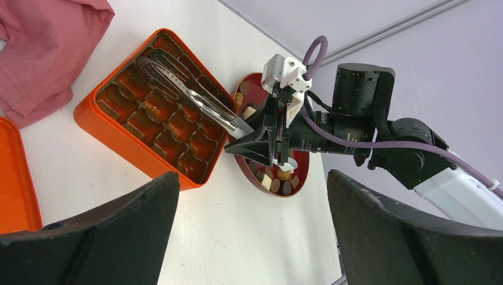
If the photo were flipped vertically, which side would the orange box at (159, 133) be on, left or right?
Left.

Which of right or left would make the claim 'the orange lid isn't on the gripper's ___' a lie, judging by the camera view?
Left.

